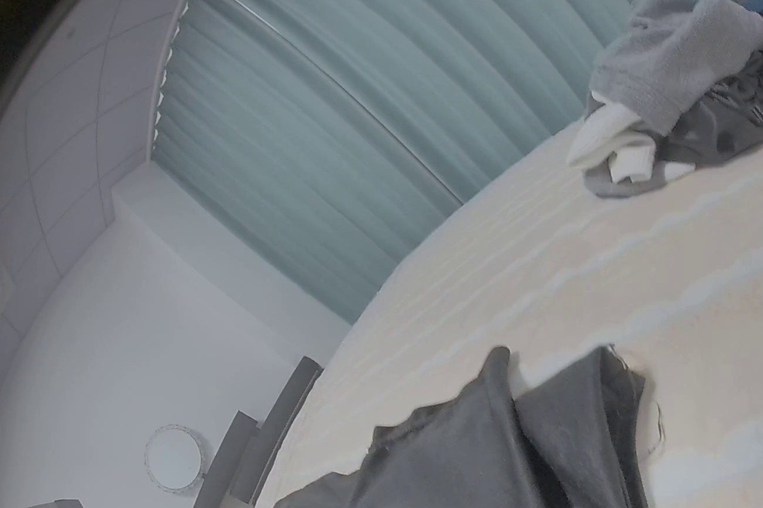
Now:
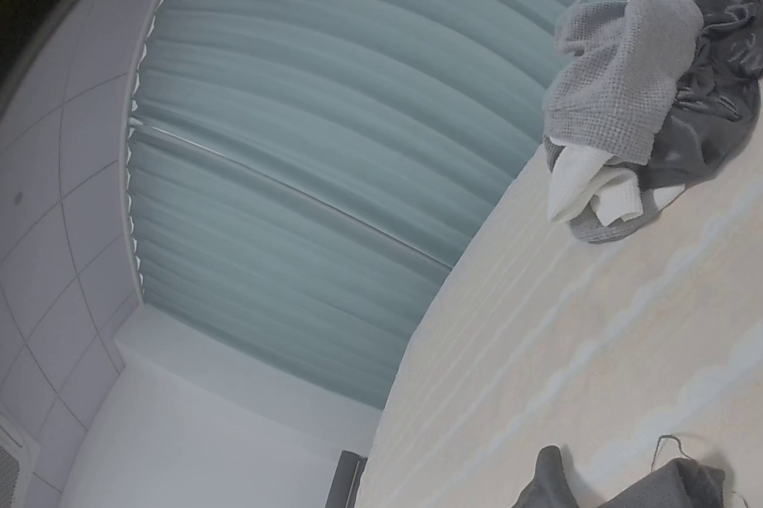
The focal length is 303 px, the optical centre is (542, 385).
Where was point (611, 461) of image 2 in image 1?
[552, 366]
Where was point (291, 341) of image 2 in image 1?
[284, 233]
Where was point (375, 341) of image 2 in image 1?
[367, 255]
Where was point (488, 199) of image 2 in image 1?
[522, 148]
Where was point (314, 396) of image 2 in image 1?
[291, 294]
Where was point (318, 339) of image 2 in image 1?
[311, 239]
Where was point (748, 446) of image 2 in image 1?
[673, 363]
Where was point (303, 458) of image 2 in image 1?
[265, 353]
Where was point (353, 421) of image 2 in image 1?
[322, 329]
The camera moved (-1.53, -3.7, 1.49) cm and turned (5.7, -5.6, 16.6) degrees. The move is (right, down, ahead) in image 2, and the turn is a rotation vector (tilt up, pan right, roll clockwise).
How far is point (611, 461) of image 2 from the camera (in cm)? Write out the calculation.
In image 1: (552, 366)
Lens distortion: small
Corrected for the turn = (552, 366) rotated by (-5.7, 5.6, -16.6) degrees = (580, 389)
Parallax in y = 389 - 461 = -72 px
Pixels from centre = 389 - 385 = 4 px
Depth = (focal length × move down - pixels from centre × move ahead) / parallax = (303 × (-3.7) - 4 × 1.49) / (-72) = (-1121.1 - 5.96) / (-72) = -1127.06 / (-72) = 15.7 cm
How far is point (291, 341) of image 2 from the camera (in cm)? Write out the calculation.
In image 1: (284, 233)
Lens distortion: too large to triangulate
Estimated depth ≈ 191.1 cm
